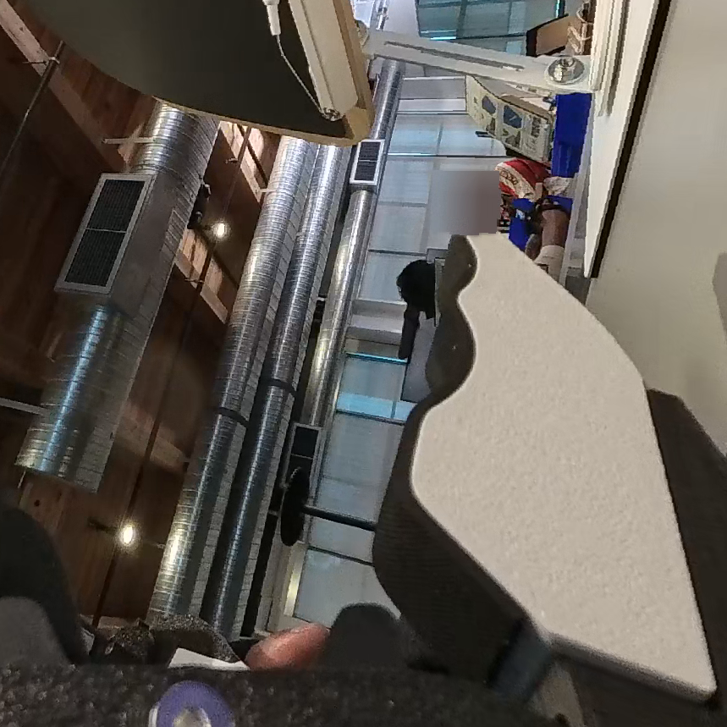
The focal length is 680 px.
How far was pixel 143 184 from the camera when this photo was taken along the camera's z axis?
3.145 m

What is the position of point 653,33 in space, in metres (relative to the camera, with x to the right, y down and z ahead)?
(0.090, -0.110, 0.237)

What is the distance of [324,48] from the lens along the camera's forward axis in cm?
39.3

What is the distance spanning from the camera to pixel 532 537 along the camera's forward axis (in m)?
0.078

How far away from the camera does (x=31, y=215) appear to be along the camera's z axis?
332.0 cm

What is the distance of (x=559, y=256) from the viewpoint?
2608 millimetres

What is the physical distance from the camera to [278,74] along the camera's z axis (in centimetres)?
45.0

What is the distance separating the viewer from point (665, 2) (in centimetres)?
22.0

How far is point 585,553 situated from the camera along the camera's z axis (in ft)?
0.257

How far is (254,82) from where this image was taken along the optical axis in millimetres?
471
